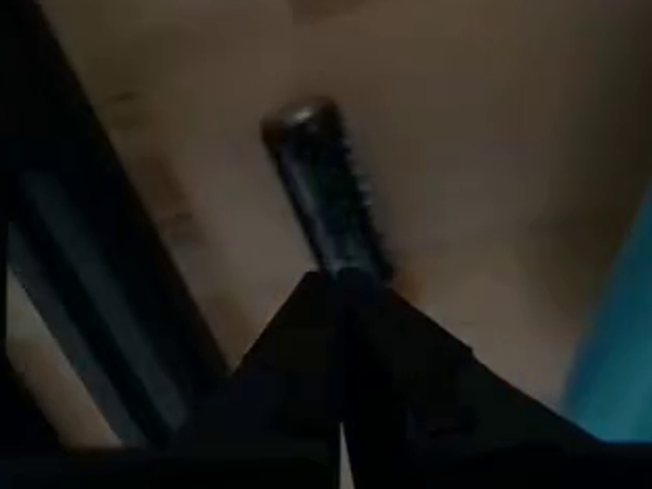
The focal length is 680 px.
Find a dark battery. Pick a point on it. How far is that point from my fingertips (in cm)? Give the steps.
Where the fingertips would meet: pixel (326, 304), depth ≈ 11.0 cm
Dark battery: pixel (320, 191), depth ≈ 12.8 cm
Ahead = object depth - fingertip depth = 12.8 - 11.0 = 1.8 cm
Right of the fingertips ≈ 0.1 cm
Down from the fingertips ≈ -1.8 cm
Distance = sqrt(ahead^2 + right^2 + down^2) = sqrt(1.8^2 + 0.1^2 + (-1.8)^2) = 2.5 cm
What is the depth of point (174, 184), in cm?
13.6
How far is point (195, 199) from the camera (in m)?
0.137
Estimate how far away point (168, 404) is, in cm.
14.4
